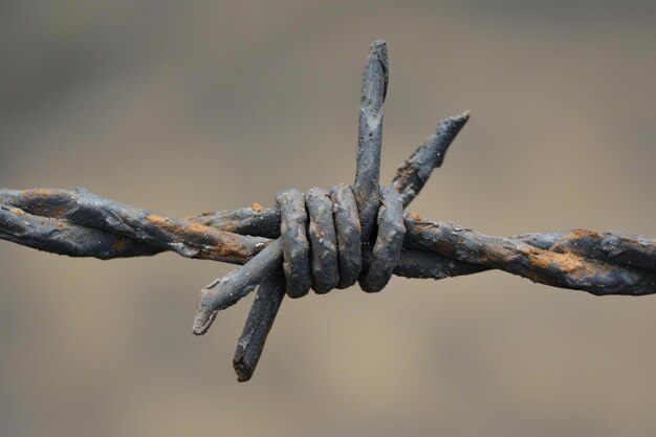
the wire twist knot how wide
It measures about 1.2cm.
depth from camera for the wire twist knot
Estimated at 13.4cm.
